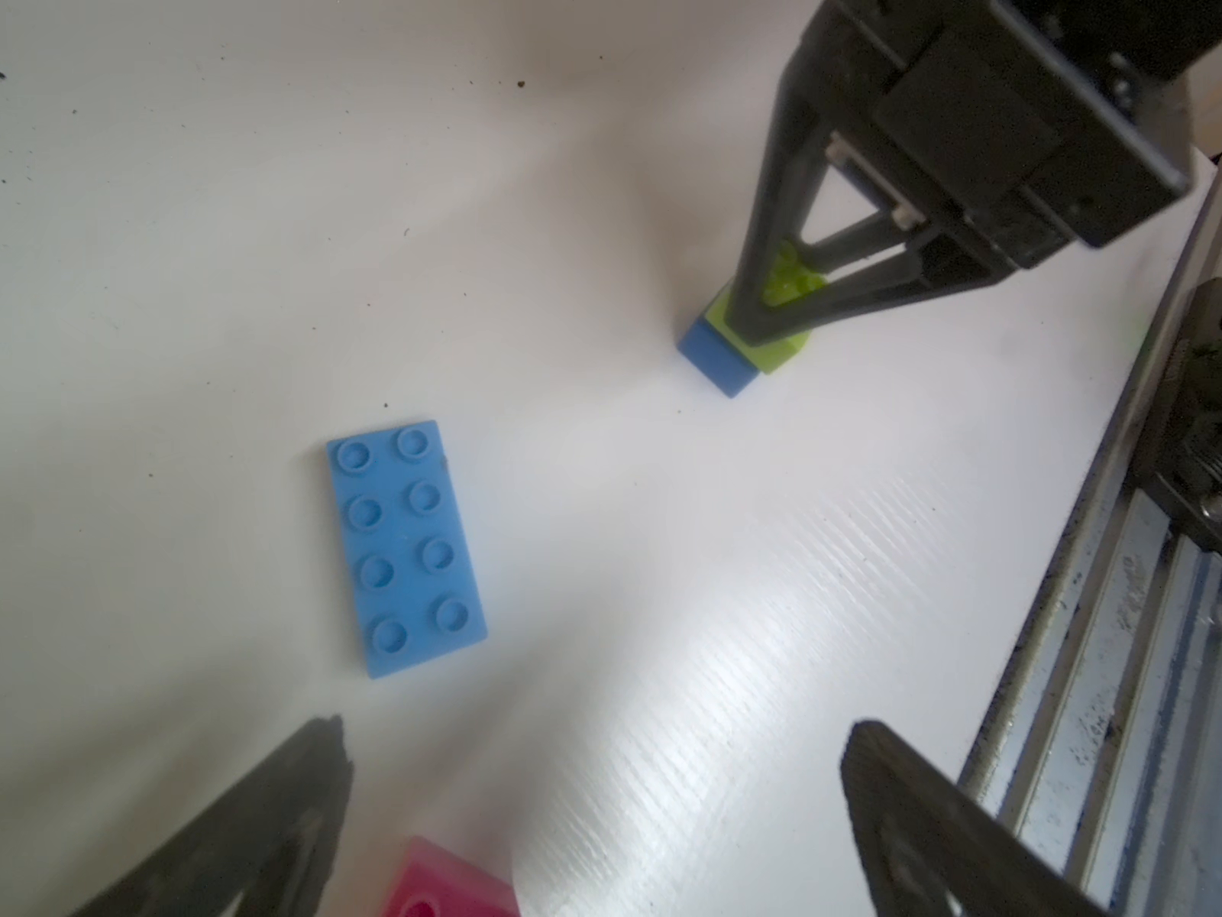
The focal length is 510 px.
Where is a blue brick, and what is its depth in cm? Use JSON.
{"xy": [418, 606], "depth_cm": 13.9}
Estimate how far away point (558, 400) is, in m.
0.19
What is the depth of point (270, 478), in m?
0.16
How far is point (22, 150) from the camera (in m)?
0.17
